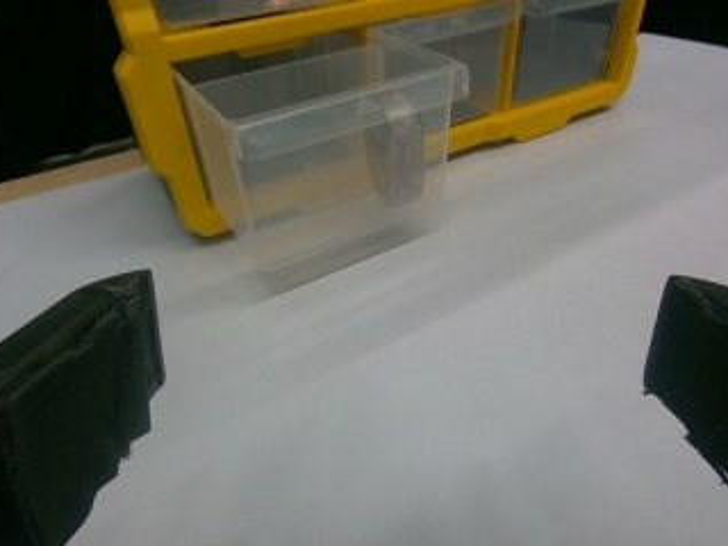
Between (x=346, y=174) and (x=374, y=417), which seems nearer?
(x=374, y=417)

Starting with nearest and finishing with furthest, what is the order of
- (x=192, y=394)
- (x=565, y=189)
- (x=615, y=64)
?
(x=192, y=394) < (x=565, y=189) < (x=615, y=64)

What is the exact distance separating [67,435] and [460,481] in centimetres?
15.0

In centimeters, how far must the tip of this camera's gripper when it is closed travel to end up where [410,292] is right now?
15.4

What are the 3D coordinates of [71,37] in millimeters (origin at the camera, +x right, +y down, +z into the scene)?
(-828, -667, 1377)

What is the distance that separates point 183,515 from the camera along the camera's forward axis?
177mm

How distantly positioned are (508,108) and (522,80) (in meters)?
0.02

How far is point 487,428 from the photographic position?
0.20 m

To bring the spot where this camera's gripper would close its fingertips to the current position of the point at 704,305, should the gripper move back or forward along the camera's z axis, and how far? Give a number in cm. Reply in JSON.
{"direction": "back", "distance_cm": 3.6}

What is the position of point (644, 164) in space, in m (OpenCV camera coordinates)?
(0.206, -0.079, 0.362)

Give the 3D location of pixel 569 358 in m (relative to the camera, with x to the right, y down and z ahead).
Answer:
(0.093, 0.039, 0.224)

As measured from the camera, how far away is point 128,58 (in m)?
0.24

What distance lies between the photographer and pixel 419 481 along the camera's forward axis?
0.18m

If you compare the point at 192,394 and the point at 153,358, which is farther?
the point at 192,394

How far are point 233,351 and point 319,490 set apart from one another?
0.09m

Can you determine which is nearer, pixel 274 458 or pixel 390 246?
pixel 274 458

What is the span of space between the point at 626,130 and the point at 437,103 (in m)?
0.26

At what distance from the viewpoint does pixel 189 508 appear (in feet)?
0.59

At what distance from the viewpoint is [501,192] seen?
0.34 meters

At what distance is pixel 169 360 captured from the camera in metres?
0.24

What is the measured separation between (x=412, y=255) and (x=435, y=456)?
0.427ft

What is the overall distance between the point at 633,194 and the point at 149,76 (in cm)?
30.3

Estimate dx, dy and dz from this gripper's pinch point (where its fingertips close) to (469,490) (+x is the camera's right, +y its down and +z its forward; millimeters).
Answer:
(30, 71, 65)

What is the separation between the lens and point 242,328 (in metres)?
0.25

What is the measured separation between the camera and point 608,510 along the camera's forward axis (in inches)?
6.70

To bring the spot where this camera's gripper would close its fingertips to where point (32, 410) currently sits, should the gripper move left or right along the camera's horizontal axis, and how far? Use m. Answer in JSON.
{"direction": "left", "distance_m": 0.048}

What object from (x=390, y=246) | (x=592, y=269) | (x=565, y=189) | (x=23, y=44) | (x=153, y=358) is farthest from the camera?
(x=23, y=44)
